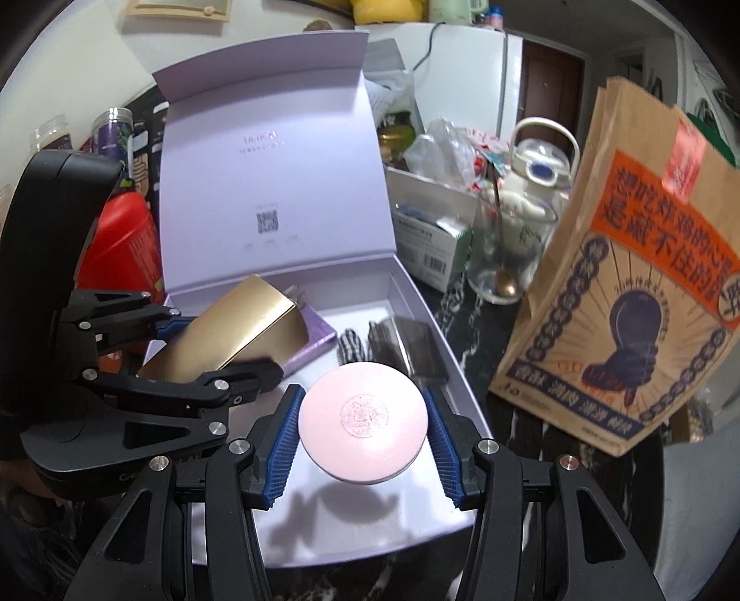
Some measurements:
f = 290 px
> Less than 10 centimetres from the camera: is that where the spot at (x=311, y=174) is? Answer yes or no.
No
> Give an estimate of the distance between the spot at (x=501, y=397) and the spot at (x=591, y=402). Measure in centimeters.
7.9
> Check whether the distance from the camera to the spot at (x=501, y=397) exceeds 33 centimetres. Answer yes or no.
No
